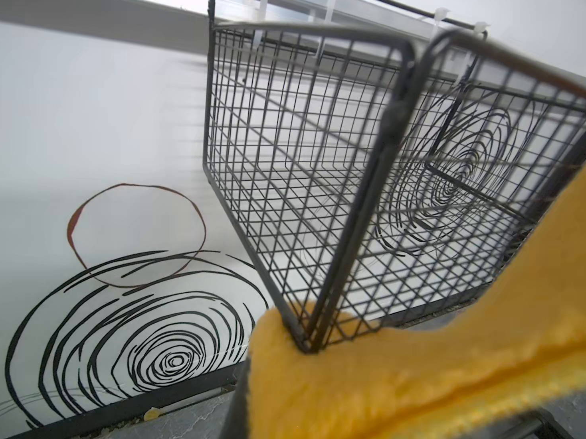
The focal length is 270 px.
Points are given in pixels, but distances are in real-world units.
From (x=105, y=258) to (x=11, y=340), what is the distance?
0.379 ft

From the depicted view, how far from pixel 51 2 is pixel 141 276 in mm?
218

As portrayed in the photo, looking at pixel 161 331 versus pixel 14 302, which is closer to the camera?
pixel 14 302

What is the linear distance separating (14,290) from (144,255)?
10.8cm

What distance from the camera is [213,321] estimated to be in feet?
1.158

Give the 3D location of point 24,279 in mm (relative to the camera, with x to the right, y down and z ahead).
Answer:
(-235, 49, 210)

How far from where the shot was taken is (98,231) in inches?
8.76

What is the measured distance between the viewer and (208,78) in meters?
0.163

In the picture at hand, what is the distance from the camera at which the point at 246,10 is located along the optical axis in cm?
15.3

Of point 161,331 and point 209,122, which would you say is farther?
point 161,331

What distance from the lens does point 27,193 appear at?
18.1 centimetres

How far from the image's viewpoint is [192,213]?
26.1cm

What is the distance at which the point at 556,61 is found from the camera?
0.393 meters

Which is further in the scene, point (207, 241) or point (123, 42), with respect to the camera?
point (207, 241)

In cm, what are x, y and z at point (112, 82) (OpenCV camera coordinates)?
(-12.6, -9.0, 17.2)

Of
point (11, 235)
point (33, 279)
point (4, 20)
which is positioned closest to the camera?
point (4, 20)

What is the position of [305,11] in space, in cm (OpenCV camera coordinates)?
(0.7, -12.6, 17.3)

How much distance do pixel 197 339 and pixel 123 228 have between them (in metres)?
0.189

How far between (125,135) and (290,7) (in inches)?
5.73

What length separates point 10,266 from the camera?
199 millimetres

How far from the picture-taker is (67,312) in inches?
9.62

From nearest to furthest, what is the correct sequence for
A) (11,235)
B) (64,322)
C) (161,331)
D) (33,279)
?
(11,235), (33,279), (64,322), (161,331)

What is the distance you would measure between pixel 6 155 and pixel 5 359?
0.202 metres
